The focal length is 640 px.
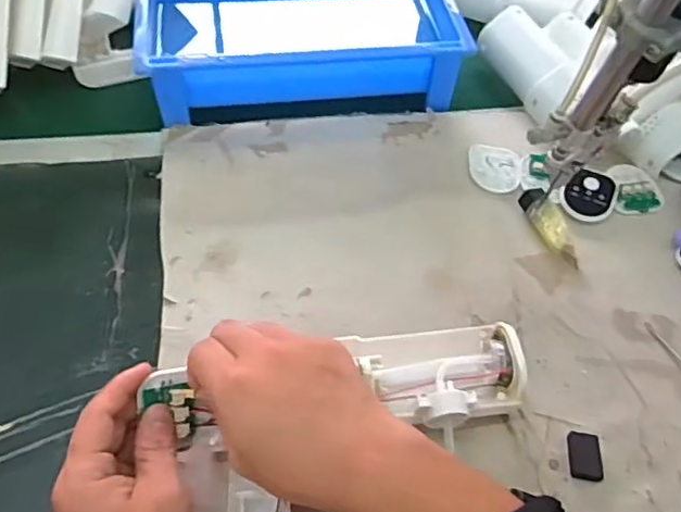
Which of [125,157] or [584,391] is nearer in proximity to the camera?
[584,391]

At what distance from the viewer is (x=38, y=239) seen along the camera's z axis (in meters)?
0.547

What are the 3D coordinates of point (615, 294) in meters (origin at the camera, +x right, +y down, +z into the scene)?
(0.233, 0.032, 0.533)

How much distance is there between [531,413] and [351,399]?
0.589 feet

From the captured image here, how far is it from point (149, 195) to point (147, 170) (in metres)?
0.030

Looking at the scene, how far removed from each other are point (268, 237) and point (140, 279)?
10.8 centimetres

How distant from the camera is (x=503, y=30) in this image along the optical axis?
2.285 ft

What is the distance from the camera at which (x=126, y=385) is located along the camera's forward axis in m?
0.377

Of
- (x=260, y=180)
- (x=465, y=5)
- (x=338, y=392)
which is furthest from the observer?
(x=465, y=5)

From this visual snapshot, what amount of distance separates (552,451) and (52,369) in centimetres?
35.7

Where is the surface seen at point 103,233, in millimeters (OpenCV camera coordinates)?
(-198, -19, 549)

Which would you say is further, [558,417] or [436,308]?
[436,308]

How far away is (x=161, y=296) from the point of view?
51.1 centimetres

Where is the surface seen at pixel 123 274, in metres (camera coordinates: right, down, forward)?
(-0.173, 0.015, 0.523)

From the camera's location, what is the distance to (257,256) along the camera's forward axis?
0.538 m

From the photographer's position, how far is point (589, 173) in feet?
1.973

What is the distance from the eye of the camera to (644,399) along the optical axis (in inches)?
18.41

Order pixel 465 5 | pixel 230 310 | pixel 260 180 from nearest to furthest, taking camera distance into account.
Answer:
pixel 230 310, pixel 260 180, pixel 465 5

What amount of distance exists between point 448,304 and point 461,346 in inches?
2.35

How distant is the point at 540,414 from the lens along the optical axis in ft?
1.489

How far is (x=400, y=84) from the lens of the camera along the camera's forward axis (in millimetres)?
639

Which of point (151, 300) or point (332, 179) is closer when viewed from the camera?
point (151, 300)

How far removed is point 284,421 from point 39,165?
1.295ft
